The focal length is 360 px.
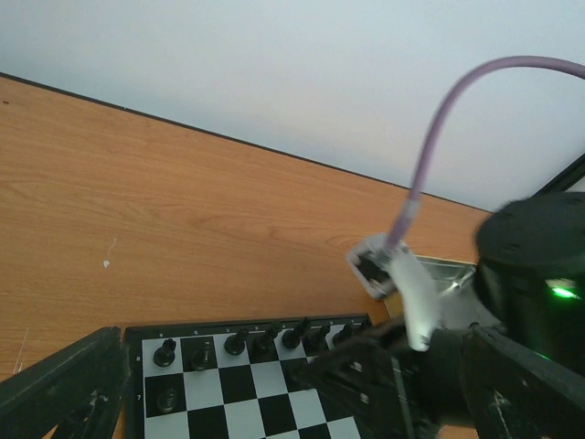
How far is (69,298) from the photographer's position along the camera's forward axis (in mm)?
327

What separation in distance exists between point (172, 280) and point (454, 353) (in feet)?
0.937

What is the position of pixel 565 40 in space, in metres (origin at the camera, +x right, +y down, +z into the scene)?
(0.471, -0.307, 0.605)

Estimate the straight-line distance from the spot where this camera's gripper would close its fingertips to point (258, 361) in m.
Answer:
0.272

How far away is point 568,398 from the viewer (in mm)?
62

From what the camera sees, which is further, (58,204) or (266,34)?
(266,34)

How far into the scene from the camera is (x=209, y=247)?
0.437 meters

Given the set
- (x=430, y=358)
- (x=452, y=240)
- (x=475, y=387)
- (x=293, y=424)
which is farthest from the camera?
(x=452, y=240)

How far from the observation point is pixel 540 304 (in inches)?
5.68

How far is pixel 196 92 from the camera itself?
57.9 cm

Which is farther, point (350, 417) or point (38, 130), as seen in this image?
point (38, 130)

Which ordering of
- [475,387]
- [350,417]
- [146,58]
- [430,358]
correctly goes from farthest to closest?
[146,58]
[350,417]
[430,358]
[475,387]

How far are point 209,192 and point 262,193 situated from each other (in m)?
0.086

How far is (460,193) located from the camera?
2.811ft

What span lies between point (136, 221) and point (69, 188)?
8.5 centimetres

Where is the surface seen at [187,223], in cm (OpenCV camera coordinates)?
(-12.7, 0.4, 44.8)

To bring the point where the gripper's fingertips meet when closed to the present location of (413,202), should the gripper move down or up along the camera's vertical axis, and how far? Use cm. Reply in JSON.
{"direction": "up", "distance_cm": 4.6}

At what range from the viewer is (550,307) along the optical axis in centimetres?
14.3

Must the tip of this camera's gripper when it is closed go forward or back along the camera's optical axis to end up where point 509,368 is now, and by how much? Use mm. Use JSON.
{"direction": "back", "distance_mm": 18}

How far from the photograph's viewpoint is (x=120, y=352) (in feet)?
0.322

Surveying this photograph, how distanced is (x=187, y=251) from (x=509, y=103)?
0.661 metres

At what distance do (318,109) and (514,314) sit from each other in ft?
1.757

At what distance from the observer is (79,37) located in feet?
1.621

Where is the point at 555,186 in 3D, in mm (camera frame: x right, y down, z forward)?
(649, -84, 864)

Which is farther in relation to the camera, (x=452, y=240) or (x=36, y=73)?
(x=452, y=240)

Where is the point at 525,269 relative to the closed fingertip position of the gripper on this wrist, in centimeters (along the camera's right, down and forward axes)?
(9.3, -1.5, 4.7)

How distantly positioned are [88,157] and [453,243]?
25.21 inches
